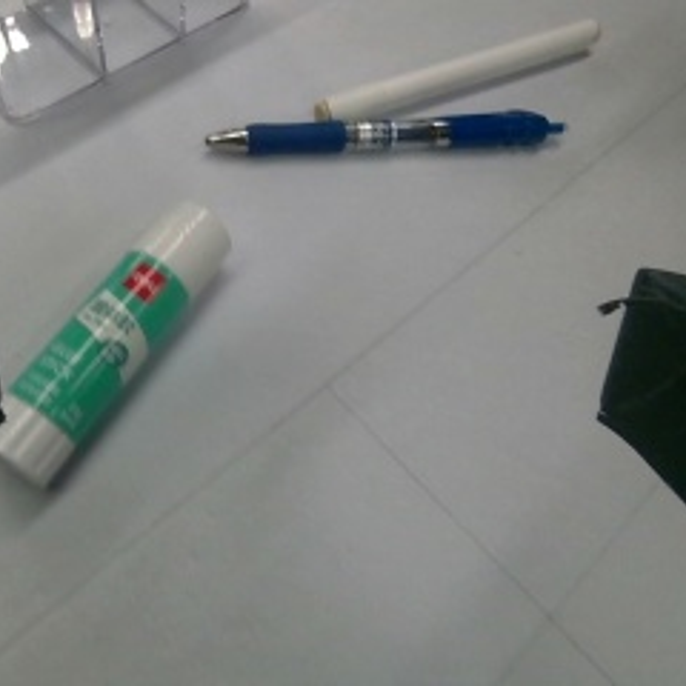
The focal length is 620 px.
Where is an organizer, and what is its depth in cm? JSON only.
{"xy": [35, 50], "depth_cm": 26.3}
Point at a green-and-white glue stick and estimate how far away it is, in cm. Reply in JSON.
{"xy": [61, 395], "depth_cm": 17.0}
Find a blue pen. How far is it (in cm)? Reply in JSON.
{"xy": [507, 130], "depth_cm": 25.1}
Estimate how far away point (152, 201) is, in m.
0.231
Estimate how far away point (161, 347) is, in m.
0.205
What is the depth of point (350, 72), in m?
0.272
